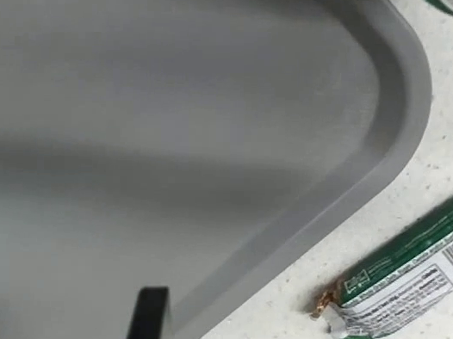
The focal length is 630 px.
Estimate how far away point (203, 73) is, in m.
0.291
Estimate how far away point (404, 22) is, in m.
0.266
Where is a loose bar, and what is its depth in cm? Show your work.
Location: (436, 258)
Edge pixels: (407, 226), (450, 293)
Size in the image = √((450 - 407)² + (293 - 226)²) = 80 px
Real size ≈ 4.1 cm
Depth = focal length · real size / size in the image = 630 · 4.1 / 80 = 32.3 cm
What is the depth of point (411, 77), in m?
0.278
